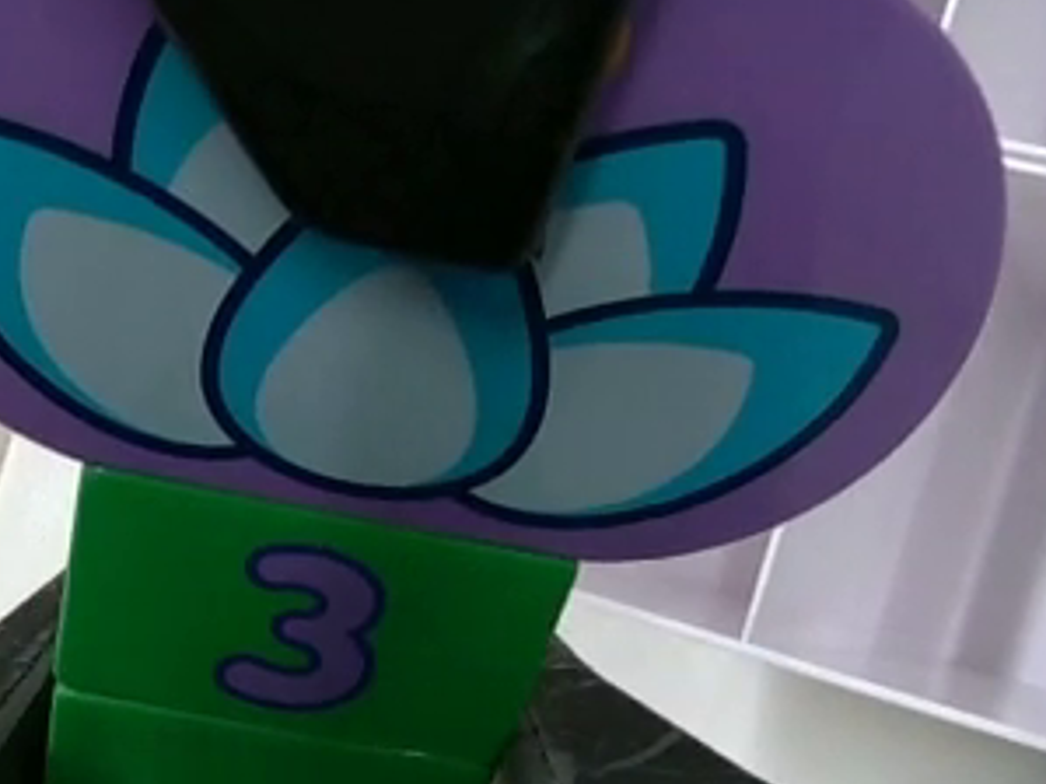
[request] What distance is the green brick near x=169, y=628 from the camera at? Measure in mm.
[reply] Roughly 97 mm.
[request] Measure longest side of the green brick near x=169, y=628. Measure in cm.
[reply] It measures roughly 3.3 cm.
